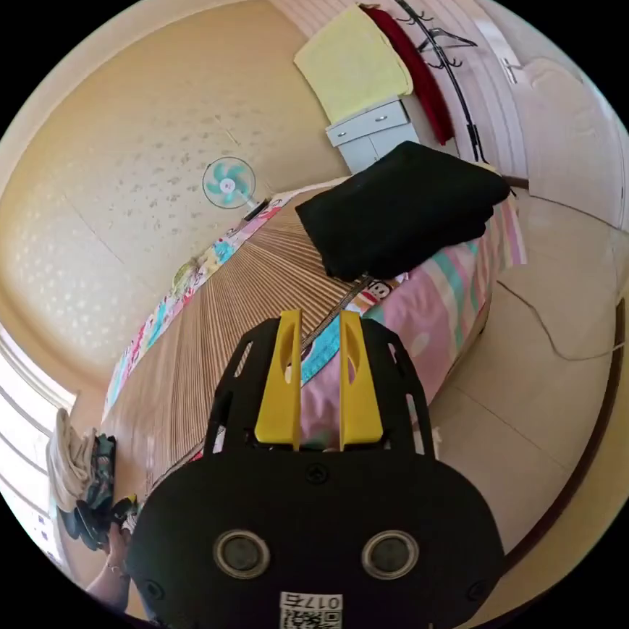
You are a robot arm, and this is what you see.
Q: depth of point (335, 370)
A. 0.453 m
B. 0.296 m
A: B
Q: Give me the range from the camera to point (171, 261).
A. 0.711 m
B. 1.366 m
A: B
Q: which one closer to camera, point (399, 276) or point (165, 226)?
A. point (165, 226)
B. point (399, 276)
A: B
